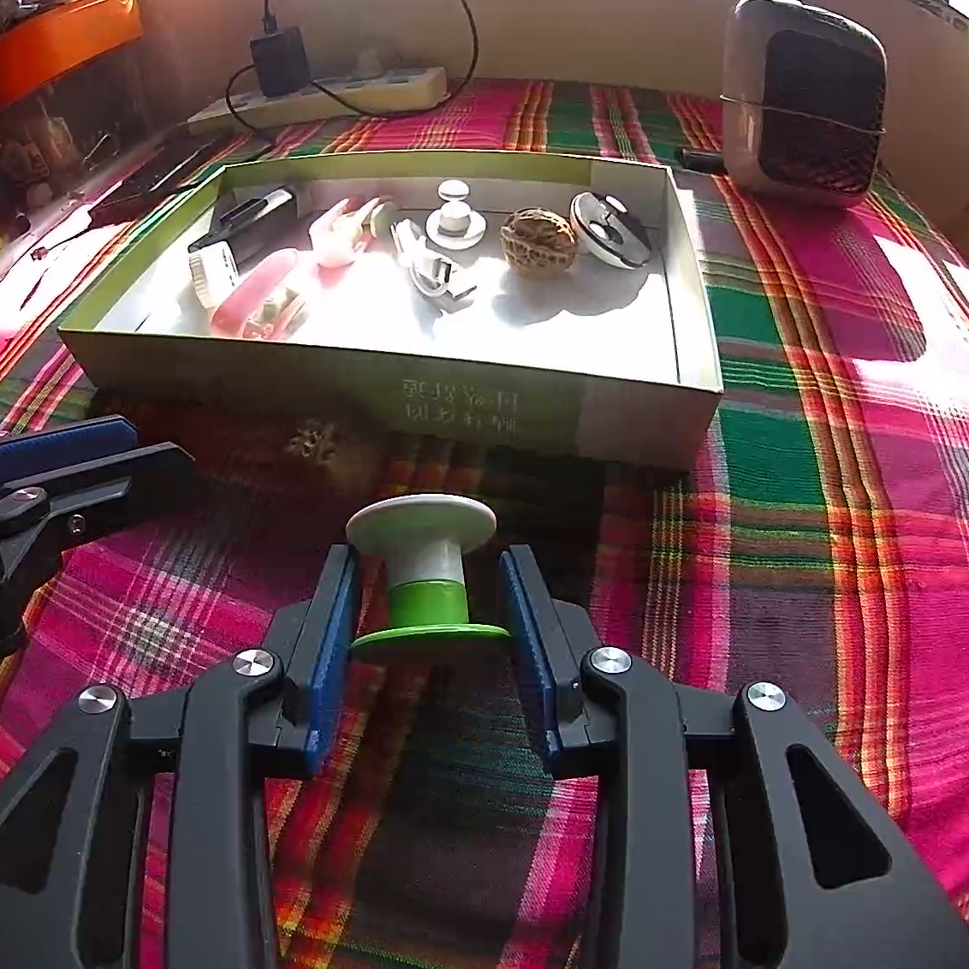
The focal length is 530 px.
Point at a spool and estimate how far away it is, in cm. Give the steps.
Pixel: (425, 529)
Opposite edges: (414, 494), (431, 656)
Apparent span = √((431 − 414)² + (656 − 494)²) = 163 px
Actual span ≈ 3.3 cm
Distance = focal length × actual span ÷ apparent span = 530 × 3.3 ÷ 163 = 10.7 cm
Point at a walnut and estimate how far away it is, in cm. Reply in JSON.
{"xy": [538, 242], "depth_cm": 19.6}
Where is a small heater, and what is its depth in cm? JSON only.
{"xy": [805, 105], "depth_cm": 19.8}
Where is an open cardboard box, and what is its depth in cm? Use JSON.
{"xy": [343, 371], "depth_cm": 15.1}
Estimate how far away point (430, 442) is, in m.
0.17
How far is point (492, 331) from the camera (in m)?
0.19
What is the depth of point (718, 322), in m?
0.19
